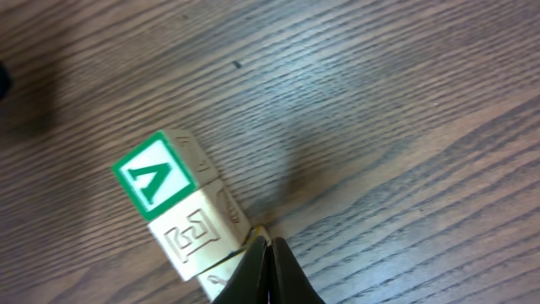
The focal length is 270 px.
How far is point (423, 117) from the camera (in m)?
0.130
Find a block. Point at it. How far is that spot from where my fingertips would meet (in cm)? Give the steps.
Where the fingertips would meet: at (266, 251), depth ~ 9.5 cm
Block: at (165, 169), depth ~ 11.4 cm
Ahead = object depth - fingertip depth = 11.4 - 9.5 = 1.9 cm
Right of the fingertips ~ -4.2 cm
Down from the fingertips ~ -2.7 cm
Straight-line distance = sqrt(ahead**2 + right**2 + down**2) = sqrt(1.9**2 + (-4.2)**2 + (-2.7)**2) = 5.3 cm
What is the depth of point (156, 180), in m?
0.115
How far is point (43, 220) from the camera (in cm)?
15.7
